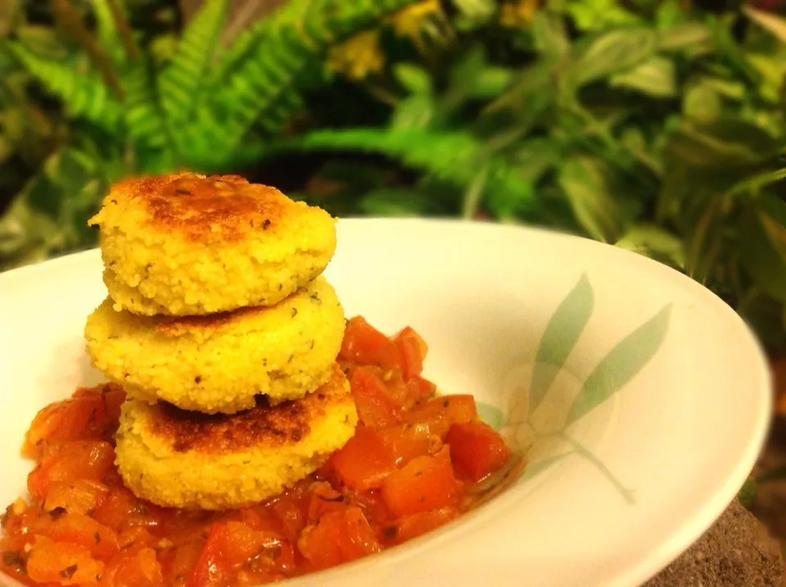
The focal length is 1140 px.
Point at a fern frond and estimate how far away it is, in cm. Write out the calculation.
Pixel: (424, 157)
Edge pixels: (274, 145), (530, 184)
Size in pixels = √((530 − 274)² + (184 − 145)²) = 259 px
Physical size ≈ 13.6 cm
Distance = focal length × physical size / size in pixels = 1140 × 13.6 / 259 = 59.9 cm
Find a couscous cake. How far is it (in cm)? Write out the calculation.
Pixel: (222, 352)
Edge pixels: (92, 359), (340, 342)
Size in pixels = √((340 − 92)² + (359 − 342)²) = 249 px
Physical size ≈ 6.2 cm
Distance = focal length × physical size / size in pixels = 1140 × 6.2 / 249 = 28.4 cm
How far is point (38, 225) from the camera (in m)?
0.644
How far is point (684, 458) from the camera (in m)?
0.256
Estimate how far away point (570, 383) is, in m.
0.316
